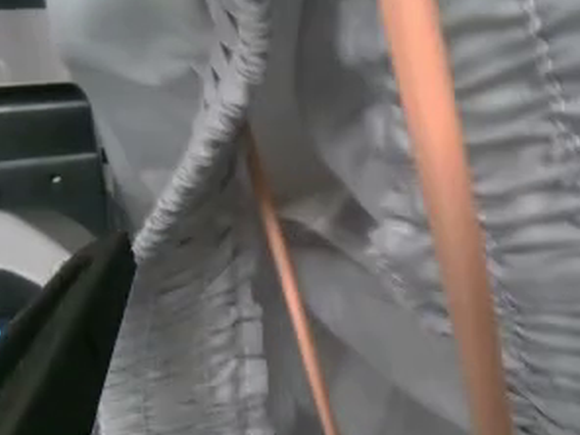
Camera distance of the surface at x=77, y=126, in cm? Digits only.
36.8
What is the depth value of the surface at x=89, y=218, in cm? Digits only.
35.7
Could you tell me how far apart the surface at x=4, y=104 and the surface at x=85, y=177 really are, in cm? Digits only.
5.6
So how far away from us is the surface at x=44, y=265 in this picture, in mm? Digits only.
331
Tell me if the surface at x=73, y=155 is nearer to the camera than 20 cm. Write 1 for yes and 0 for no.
0
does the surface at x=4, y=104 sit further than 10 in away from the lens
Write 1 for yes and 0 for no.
1
